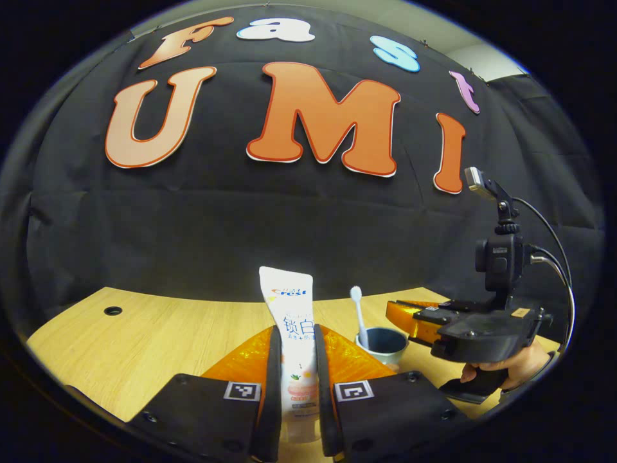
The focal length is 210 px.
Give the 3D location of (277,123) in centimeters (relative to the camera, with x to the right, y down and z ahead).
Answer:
(-6.1, -26.1, 38.0)

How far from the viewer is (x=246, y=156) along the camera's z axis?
1.290 feet

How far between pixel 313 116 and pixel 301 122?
3.2 cm

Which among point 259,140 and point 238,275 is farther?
point 238,275

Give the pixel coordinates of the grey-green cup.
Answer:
(382,344)

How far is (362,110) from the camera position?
0.404 metres

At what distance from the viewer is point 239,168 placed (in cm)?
39.8

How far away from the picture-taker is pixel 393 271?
562 millimetres

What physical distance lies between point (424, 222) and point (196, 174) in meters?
0.603

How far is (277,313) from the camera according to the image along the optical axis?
0.125m

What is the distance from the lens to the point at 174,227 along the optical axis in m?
0.406

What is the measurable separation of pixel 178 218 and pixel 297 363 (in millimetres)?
441

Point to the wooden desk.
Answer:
[154,341]

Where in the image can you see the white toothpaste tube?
[288,302]

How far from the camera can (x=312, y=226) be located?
1.563ft

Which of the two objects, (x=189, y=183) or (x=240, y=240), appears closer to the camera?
(x=189, y=183)

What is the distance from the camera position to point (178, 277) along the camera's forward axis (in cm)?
44.4

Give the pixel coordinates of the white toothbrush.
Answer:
(358, 312)

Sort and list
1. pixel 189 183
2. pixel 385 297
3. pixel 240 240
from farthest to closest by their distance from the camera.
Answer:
pixel 385 297
pixel 240 240
pixel 189 183

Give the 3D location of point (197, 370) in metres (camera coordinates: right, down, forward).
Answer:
(-0.175, 0.254, 0.222)

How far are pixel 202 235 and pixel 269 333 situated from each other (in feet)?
1.266
